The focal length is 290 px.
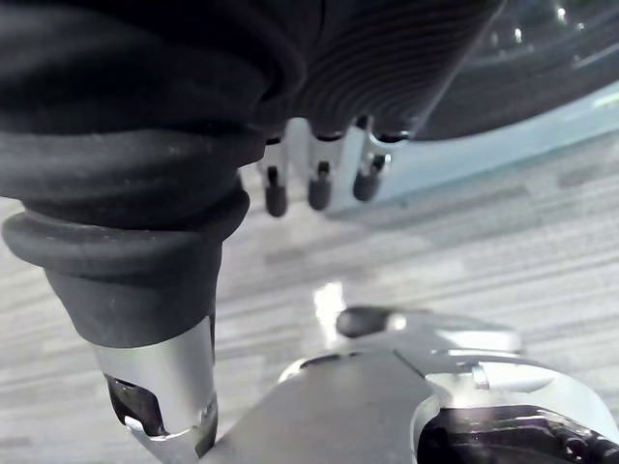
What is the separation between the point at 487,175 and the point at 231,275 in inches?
21.85

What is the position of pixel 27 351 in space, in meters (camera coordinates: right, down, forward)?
(-0.749, 0.298, 0.794)

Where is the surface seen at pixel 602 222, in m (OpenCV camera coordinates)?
(0.505, -0.034, 0.477)

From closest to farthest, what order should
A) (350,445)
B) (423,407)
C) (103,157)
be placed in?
(103,157) → (350,445) → (423,407)

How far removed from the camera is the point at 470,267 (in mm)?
519

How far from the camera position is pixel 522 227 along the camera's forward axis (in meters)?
0.510

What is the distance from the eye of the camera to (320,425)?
115mm

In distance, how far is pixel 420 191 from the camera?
22.41 inches

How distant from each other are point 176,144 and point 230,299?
0.635 m

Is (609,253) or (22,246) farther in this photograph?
(609,253)

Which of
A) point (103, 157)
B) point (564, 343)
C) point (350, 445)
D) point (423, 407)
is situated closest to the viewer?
point (103, 157)

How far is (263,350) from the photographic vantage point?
598 millimetres

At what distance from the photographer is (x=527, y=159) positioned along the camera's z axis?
0.531m

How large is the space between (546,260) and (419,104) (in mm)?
576

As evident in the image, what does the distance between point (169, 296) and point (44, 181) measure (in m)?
0.026

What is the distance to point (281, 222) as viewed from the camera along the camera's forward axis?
643 mm

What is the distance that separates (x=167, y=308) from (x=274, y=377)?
58.4 centimetres

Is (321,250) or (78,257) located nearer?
(78,257)

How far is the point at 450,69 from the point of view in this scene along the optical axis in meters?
0.060

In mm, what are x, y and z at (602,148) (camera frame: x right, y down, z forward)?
(529, -166, 497)

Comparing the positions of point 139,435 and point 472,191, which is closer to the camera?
point 139,435

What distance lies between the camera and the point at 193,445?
7.5 centimetres

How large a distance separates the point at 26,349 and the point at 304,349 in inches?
31.41
